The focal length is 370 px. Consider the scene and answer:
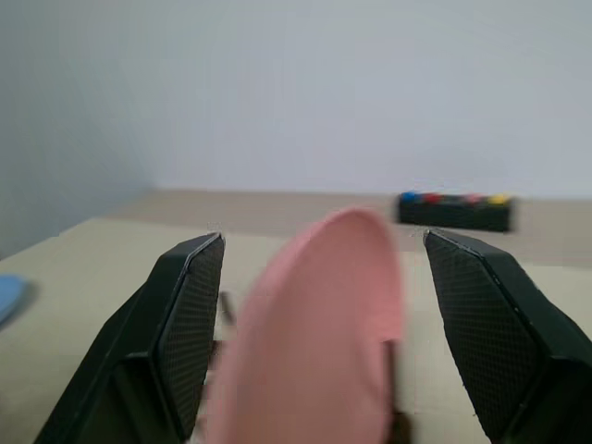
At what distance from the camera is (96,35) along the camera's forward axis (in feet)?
2.656

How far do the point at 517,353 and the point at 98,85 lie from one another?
1000mm

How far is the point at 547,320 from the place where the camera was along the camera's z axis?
0.061 m

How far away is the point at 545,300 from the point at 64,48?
106.5 centimetres

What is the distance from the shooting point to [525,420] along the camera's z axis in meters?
0.063

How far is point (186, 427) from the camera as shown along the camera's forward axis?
68 mm

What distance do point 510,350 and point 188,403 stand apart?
0.198 feet

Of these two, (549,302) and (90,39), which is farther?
(90,39)

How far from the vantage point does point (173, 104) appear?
810 millimetres

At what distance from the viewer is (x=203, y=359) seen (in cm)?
7.9

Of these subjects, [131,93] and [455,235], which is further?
[131,93]

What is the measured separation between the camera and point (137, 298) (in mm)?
67

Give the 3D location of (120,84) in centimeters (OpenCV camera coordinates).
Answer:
(-39.4, -31.8, 83.6)

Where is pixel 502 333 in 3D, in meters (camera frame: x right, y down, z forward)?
(0.039, 0.020, 0.066)

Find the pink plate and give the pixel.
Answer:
(314,324)

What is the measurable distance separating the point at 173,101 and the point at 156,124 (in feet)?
0.249

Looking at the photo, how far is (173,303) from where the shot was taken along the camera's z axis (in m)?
0.065

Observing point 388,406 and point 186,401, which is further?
point 388,406
